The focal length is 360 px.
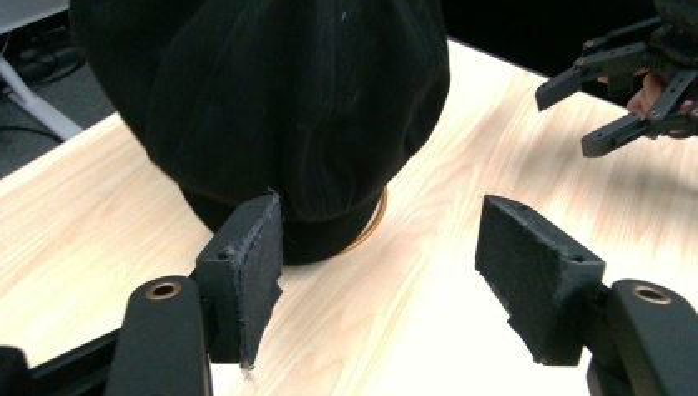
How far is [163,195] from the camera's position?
34.9 cm

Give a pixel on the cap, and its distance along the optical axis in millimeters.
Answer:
(278,105), 161 millimeters

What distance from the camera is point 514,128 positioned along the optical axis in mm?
430

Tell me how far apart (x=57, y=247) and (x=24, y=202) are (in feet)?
0.226

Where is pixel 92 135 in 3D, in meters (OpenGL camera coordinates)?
(-0.281, 0.068, -0.392)

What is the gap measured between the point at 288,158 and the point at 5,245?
30.3 cm

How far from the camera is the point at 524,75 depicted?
0.492 meters

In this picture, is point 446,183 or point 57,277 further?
point 446,183

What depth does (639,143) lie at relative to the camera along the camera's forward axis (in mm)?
423

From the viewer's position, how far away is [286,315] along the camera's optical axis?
287mm

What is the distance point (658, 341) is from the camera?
5.3cm

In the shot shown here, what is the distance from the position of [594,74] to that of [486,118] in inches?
5.05

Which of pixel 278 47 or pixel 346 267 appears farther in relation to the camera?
pixel 346 267

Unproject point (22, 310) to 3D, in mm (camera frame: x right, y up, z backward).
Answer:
(-253, -87, -278)

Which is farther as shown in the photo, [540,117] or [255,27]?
[540,117]

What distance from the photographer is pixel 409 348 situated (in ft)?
0.906

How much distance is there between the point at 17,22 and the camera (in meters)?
1.240

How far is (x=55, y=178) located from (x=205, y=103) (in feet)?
0.973
